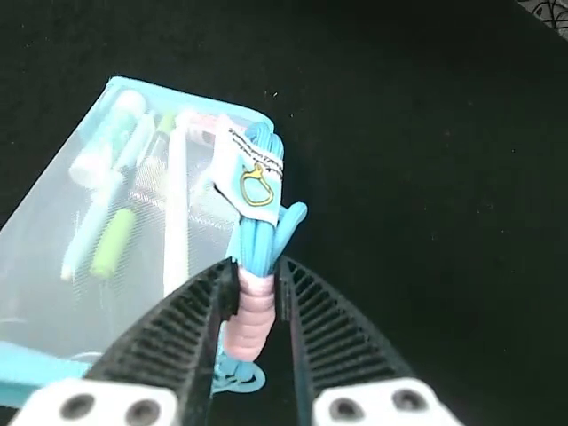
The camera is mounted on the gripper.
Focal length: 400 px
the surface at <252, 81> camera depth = 13 inches.
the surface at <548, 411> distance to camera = 12 inches.
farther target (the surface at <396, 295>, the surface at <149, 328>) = The surface at <396, 295>.
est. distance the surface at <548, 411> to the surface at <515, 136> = 9 inches.
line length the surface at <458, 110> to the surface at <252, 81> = 7 inches.
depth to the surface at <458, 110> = 13 inches.
